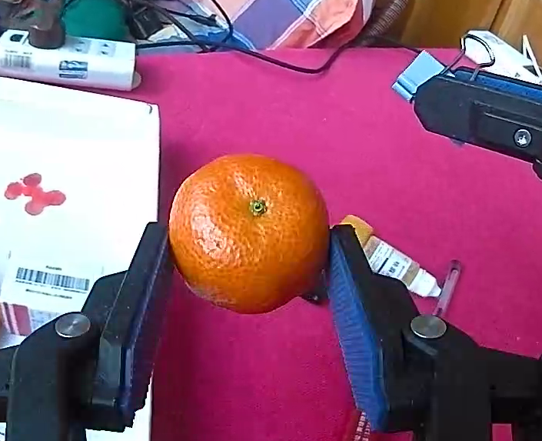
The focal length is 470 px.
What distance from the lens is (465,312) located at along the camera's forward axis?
0.31 meters

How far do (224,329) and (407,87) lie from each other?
0.550ft

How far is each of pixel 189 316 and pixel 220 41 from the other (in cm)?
38.9

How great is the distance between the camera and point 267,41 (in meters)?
0.54

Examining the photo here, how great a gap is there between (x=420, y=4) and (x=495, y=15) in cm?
14.8

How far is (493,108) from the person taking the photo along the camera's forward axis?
0.13 metres

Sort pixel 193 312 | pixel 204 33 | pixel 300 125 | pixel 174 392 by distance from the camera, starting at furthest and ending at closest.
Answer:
1. pixel 204 33
2. pixel 300 125
3. pixel 193 312
4. pixel 174 392

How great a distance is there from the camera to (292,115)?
42.9cm

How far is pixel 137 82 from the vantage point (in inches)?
15.60

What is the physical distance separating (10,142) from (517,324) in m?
0.39

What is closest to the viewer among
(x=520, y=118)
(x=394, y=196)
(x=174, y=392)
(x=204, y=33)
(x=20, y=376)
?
(x=20, y=376)

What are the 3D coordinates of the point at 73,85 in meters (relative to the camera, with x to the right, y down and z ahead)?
(-0.170, -0.111, 0.368)

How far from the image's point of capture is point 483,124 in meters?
0.13

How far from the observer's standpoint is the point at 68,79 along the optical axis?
355 millimetres

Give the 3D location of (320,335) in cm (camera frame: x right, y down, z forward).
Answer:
(2.9, 6.9, 27.4)

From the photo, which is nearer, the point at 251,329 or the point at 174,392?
the point at 174,392

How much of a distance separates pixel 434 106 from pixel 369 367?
95 millimetres

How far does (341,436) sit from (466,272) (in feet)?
0.56

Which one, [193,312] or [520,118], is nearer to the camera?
[520,118]

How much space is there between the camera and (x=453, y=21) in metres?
0.72

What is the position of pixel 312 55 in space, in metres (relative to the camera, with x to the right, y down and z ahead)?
(0.050, -0.190, 0.525)

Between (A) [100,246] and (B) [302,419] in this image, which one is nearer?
(B) [302,419]

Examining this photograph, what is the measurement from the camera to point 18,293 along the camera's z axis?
0.645ft
